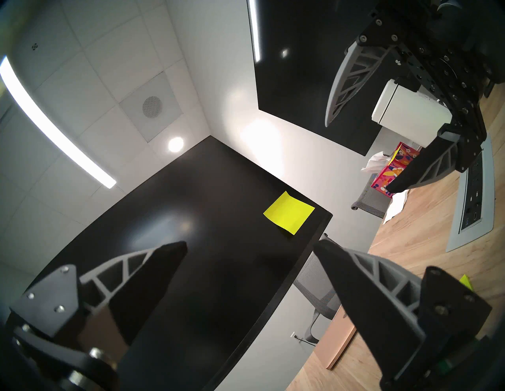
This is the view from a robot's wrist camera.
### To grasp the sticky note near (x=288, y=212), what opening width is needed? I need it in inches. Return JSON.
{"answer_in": 2.8}

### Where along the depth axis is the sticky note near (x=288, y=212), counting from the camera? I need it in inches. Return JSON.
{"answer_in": 15.1}

